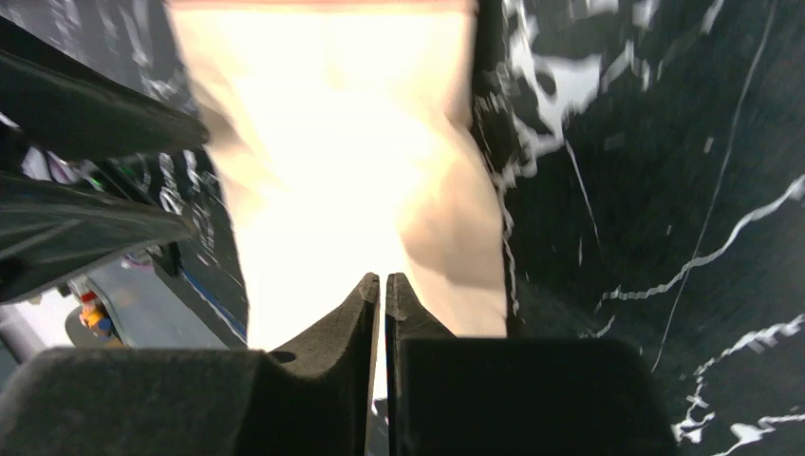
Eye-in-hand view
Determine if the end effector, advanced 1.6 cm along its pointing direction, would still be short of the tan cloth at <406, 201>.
Yes
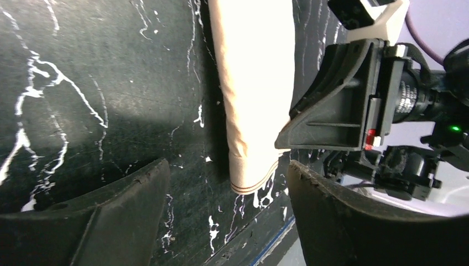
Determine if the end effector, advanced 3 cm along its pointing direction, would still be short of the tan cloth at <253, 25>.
Yes
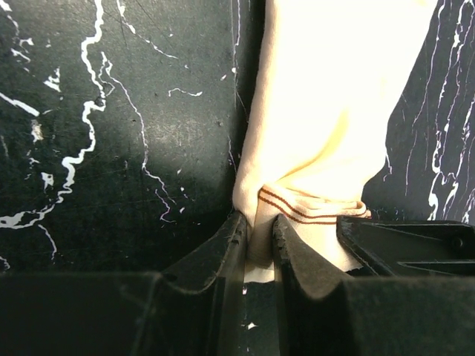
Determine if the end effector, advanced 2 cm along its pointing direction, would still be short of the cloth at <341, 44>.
Yes
